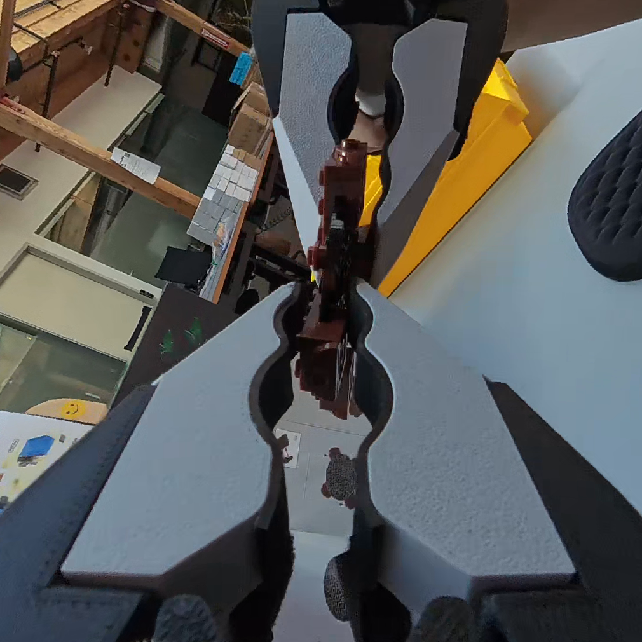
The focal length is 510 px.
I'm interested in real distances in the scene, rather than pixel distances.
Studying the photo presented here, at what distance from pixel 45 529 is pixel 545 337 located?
0.38m

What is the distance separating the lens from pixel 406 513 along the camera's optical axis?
0.232 ft

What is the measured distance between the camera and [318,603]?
36.0 centimetres

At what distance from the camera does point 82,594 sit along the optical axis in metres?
0.06

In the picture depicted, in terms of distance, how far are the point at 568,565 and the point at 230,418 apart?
2.15 inches

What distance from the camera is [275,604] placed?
36.6 centimetres

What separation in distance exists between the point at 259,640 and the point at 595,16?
461 mm

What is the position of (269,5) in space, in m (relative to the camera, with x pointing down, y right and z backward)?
(-0.116, -0.019, -0.192)

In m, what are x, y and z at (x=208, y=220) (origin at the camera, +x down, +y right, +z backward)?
(-0.678, -0.765, -3.533)

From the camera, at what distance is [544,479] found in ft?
0.25

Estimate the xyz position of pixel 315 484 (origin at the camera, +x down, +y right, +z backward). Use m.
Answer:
(0.143, -0.004, -0.441)

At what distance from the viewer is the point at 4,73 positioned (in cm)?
441.6

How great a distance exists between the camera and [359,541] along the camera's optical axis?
0.08 m

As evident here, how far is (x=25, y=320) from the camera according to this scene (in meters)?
4.83

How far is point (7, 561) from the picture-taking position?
66 mm
